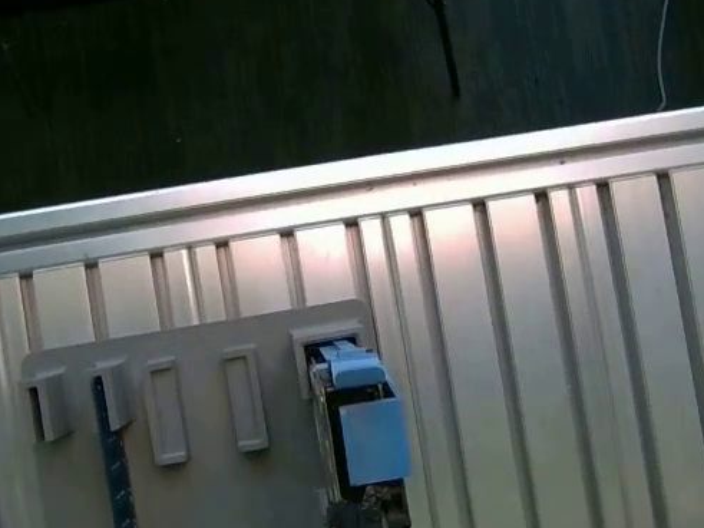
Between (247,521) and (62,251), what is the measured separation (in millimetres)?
192

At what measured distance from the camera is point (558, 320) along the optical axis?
1.157ft

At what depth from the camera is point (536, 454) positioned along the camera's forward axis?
34.5 cm

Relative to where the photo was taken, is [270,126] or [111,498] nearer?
[111,498]

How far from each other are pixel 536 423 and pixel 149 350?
235 millimetres

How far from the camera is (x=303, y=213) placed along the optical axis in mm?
344

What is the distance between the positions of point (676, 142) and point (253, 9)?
1.03 meters

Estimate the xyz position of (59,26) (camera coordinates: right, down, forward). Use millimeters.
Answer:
(-609, -494, 1156)

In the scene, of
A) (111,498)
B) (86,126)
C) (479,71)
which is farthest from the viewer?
(479,71)

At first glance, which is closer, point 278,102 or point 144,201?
point 144,201

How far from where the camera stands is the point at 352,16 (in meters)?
1.21

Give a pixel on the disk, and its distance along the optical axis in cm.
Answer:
[359, 411], 18.2 cm

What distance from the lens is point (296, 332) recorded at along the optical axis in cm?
32.6

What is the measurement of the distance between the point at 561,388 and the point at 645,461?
6.9 cm

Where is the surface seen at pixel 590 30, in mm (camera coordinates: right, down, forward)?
(513, -504, 1268)

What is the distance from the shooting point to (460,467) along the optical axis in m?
0.34

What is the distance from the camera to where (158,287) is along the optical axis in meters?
0.33

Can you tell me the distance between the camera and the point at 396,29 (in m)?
1.22
